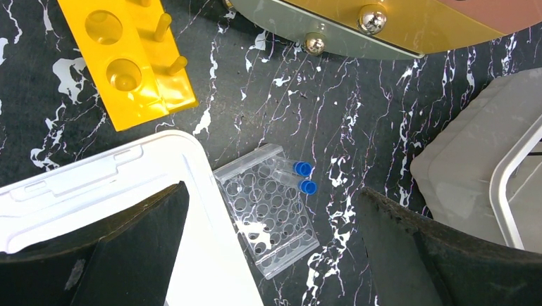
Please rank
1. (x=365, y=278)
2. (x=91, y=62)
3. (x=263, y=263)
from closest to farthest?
1. (x=91, y=62)
2. (x=263, y=263)
3. (x=365, y=278)

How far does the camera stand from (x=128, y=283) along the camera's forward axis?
0.092 metres

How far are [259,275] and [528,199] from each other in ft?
1.503

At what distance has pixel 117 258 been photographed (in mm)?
86

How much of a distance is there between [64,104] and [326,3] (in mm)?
242

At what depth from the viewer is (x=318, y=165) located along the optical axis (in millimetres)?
389

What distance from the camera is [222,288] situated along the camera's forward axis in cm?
34.3

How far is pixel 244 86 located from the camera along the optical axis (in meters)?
0.337

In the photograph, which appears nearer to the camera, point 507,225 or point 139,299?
point 139,299

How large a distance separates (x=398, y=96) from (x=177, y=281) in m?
0.370

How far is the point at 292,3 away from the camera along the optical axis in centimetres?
24.1

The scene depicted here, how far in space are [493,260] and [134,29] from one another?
0.230 metres

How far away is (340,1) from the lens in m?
0.226

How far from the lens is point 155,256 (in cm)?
11.2

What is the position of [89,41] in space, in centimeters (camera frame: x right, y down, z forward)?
(-11.9, -7.3, 19.9)

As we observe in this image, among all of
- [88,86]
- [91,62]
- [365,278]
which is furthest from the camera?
[365,278]

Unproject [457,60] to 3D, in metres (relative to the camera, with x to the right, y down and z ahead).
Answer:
(0.291, -0.144, 0.469)

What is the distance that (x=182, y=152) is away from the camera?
306mm

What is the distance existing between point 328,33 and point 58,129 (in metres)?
0.261

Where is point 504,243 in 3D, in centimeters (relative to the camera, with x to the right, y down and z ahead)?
(27.3, 10.6, 34.7)

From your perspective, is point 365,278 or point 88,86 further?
point 365,278

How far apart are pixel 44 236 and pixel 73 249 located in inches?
9.88

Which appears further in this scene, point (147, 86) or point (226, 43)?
point (226, 43)
